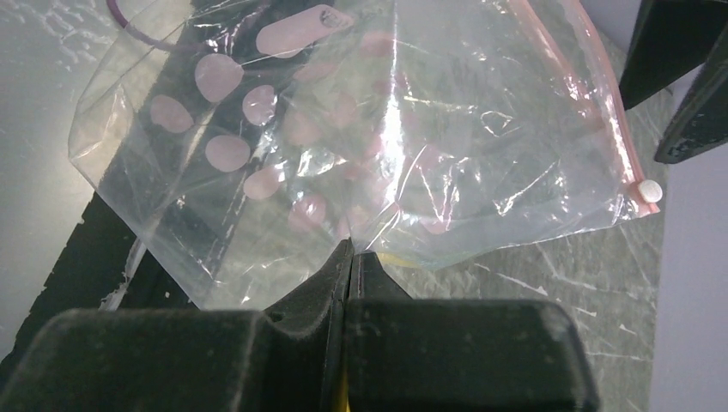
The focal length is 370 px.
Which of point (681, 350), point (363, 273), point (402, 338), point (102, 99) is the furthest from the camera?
point (681, 350)

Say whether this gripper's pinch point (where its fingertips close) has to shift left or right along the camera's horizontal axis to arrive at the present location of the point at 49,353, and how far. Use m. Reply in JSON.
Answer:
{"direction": "left", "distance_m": 0.022}

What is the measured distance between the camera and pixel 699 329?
0.594 m

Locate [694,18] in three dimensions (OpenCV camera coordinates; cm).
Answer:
(21.2, -12.2, 24.2)

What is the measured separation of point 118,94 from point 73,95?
0.129ft

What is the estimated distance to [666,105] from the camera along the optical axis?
753 millimetres

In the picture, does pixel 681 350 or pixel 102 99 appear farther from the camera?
pixel 681 350

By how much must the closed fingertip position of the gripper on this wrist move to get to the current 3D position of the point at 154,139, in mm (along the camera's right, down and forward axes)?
(-174, -72, 157)

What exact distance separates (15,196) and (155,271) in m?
0.117

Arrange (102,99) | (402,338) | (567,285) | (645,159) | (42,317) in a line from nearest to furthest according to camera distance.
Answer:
(402,338)
(42,317)
(102,99)
(567,285)
(645,159)

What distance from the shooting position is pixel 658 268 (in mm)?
667

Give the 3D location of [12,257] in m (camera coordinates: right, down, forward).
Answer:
(-0.276, 0.041, 0.284)

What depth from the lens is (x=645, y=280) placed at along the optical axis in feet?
2.110

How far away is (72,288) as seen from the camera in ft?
0.971

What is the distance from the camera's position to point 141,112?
309mm

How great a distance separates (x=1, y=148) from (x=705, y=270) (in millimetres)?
924

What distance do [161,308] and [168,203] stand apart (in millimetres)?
96

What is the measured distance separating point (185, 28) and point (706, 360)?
32.73 inches

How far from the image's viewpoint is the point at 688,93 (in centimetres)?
19.0

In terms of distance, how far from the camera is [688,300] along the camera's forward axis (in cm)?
62.0

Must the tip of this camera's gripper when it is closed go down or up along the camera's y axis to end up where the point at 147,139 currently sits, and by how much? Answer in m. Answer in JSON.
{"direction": "up", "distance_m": 0.072}

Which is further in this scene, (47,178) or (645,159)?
(645,159)

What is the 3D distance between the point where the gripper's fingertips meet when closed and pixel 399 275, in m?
0.293

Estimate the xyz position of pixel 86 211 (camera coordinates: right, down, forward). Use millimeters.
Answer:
(-237, 6, 306)

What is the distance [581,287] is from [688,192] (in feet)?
1.078

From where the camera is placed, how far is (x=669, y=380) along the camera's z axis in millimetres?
600

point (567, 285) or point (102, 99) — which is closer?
point (102, 99)
